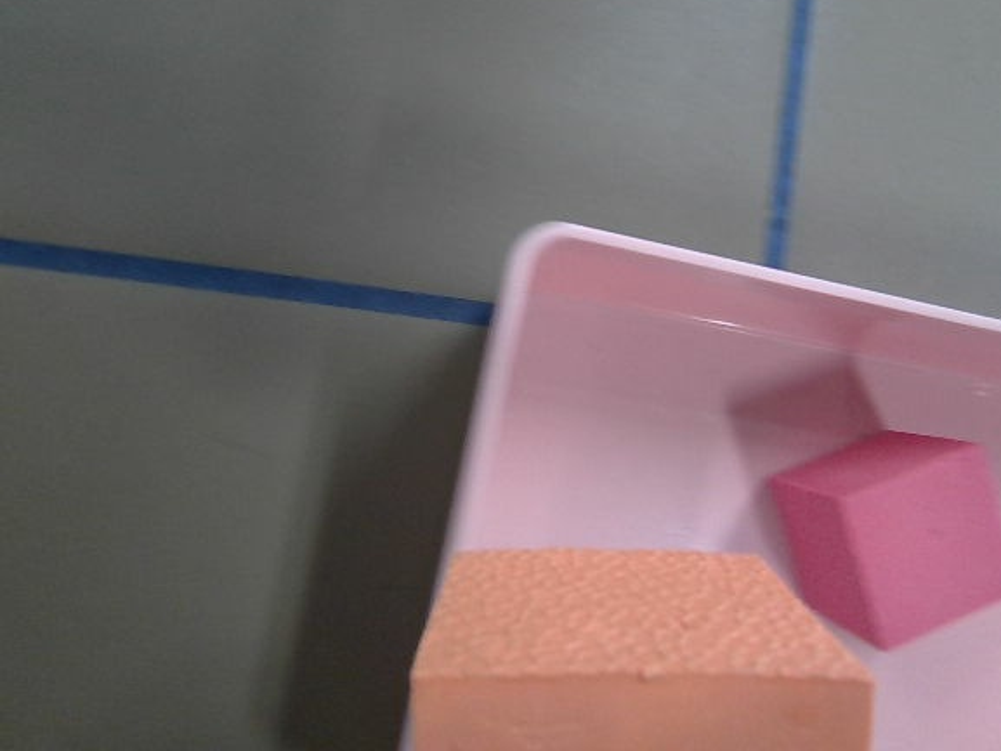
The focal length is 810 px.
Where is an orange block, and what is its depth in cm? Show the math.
Position in the image: (644, 656)
Opposite edges: (418, 649), (845, 649)
Apparent size = 845 − 418 = 427 px
Actual size ≈ 5.8 cm
Depth = focal length × actual size ÷ apparent size = 810 × 5.8 ÷ 427 = 11.0 cm
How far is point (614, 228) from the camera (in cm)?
34.4
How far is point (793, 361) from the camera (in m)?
0.358
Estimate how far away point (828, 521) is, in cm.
31.3
